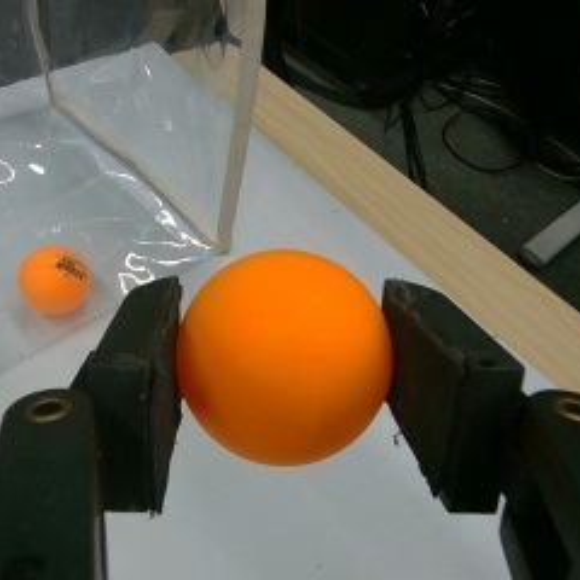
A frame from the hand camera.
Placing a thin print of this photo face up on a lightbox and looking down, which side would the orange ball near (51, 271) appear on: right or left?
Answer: Left
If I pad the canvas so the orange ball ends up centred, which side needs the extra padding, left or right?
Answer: Left
